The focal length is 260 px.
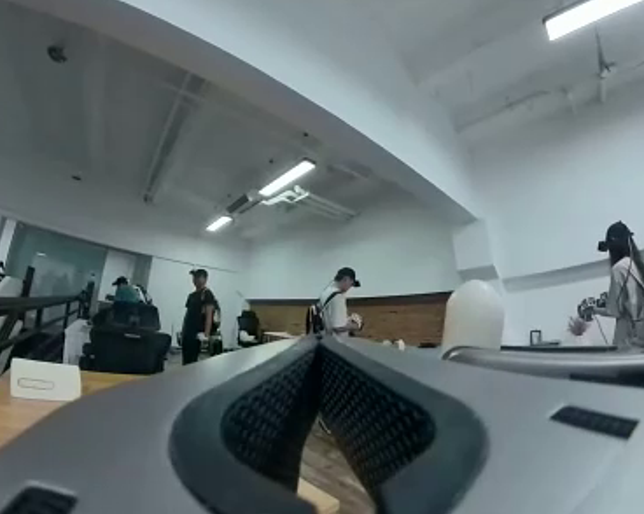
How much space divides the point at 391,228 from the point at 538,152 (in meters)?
2.088

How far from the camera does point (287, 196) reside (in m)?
3.556

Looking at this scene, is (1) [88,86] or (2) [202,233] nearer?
(1) [88,86]

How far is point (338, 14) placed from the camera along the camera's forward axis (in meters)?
1.394

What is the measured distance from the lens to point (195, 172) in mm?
4022

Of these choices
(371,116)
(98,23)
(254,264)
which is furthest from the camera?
(254,264)

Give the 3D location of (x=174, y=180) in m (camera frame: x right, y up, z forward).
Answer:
(-2.730, 1.333, 4.289)

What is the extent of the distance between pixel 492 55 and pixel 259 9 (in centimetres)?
207.9

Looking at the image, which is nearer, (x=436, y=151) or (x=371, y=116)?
(x=371, y=116)

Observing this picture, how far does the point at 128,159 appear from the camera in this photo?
3636 millimetres

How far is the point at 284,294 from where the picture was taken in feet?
17.386

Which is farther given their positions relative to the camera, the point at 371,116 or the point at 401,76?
the point at 401,76

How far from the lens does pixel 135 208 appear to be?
487.9 cm

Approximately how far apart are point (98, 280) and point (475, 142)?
23.280 feet

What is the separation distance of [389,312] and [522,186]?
2.248 m

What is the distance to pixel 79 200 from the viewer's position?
4.095 meters

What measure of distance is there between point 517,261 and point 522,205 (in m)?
0.580

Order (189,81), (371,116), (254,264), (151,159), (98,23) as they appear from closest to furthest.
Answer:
(98,23)
(371,116)
(189,81)
(151,159)
(254,264)

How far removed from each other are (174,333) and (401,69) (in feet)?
20.223

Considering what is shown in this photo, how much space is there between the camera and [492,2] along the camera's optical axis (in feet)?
4.210

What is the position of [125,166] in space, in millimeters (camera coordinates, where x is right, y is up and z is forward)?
(-3537, 1497, 3829)

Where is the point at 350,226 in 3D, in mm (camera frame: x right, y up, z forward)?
(474, 494, 4269)

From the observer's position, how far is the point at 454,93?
217.8cm
